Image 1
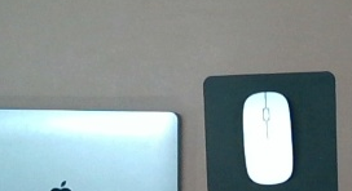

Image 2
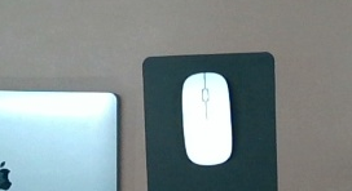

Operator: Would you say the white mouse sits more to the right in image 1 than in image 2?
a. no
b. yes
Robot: b
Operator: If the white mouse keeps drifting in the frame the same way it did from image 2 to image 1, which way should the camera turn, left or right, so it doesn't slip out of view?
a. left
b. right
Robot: b
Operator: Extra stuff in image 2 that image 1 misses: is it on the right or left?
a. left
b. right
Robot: b
